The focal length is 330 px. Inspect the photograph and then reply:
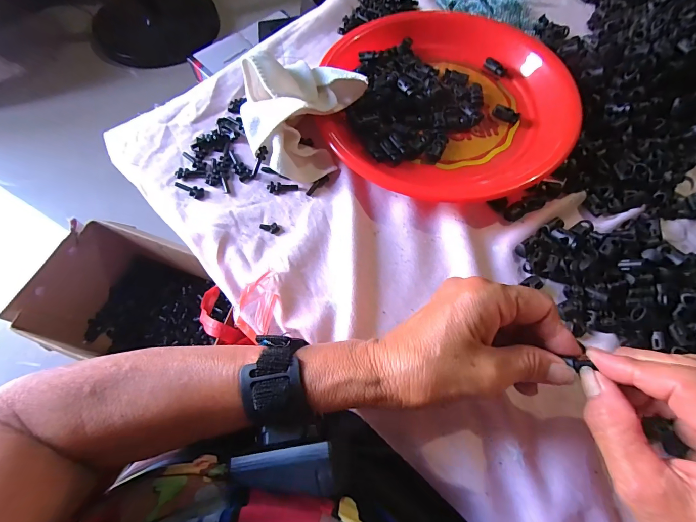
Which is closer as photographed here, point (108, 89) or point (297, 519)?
point (297, 519)

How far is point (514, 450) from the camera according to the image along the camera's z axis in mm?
232

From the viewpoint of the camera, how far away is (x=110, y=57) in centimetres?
109.2

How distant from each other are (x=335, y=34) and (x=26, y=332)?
717mm

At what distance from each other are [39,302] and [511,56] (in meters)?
0.851

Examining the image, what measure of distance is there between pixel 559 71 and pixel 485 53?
0.080 m

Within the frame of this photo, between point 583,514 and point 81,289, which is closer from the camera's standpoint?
point 583,514

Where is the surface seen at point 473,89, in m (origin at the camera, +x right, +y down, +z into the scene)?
(0.133, -0.182, 0.353)

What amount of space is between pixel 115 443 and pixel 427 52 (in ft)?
1.502

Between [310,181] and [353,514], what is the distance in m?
0.266

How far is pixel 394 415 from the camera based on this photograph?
24.1cm

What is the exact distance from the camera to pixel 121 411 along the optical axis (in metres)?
0.188

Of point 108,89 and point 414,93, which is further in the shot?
point 108,89

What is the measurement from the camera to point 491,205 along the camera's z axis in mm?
316

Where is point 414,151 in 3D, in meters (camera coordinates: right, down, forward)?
(0.065, -0.107, 0.327)

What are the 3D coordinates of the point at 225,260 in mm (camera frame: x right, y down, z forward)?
(-107, 0, 290)

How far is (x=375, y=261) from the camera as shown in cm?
29.2

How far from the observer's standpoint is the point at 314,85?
1.027 ft

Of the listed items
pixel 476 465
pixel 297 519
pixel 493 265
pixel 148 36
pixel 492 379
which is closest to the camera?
pixel 492 379

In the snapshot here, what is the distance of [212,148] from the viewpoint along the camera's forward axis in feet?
1.083

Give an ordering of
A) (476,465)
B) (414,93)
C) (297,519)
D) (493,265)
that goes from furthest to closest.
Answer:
1. (414,93)
2. (493,265)
3. (476,465)
4. (297,519)

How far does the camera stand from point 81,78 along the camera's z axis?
1039 mm

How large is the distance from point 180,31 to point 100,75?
0.960 ft
